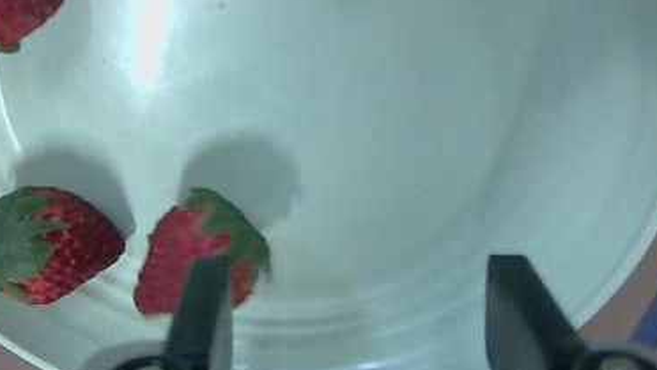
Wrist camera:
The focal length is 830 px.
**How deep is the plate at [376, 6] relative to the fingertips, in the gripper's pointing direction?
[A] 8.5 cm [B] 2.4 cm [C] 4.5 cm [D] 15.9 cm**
[C] 4.5 cm

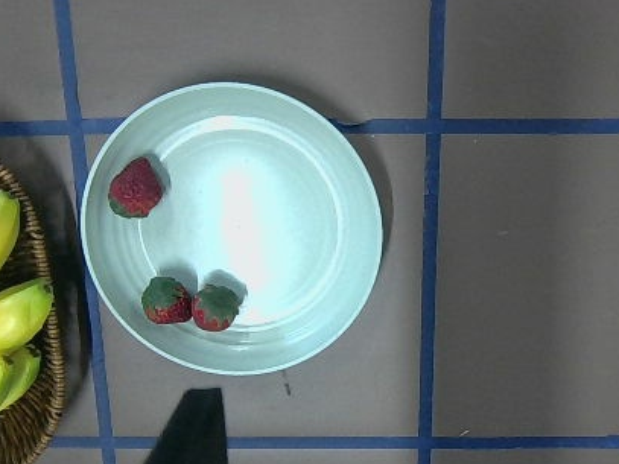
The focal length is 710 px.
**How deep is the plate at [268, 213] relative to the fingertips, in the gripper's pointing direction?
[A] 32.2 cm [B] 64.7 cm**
[A] 32.2 cm

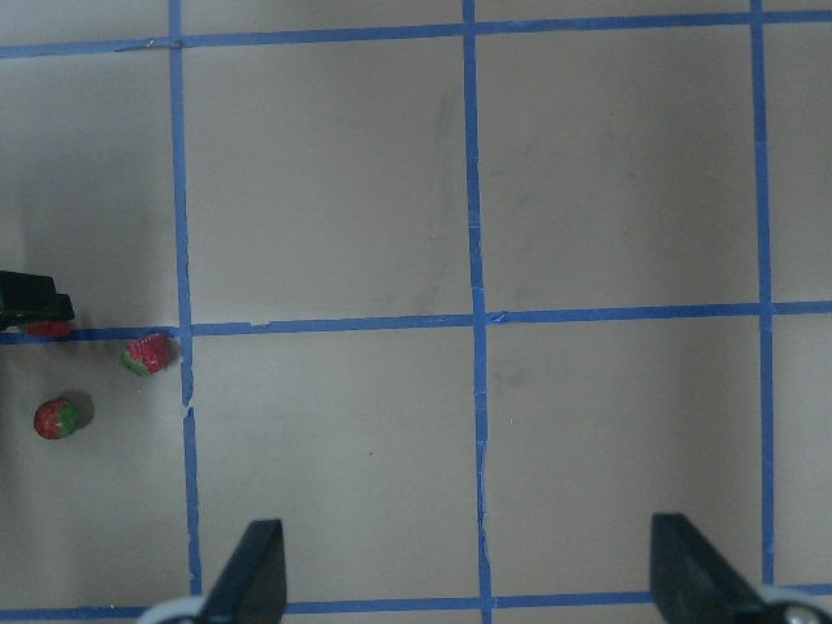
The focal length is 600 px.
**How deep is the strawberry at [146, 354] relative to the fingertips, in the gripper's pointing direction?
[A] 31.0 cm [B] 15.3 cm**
[A] 31.0 cm

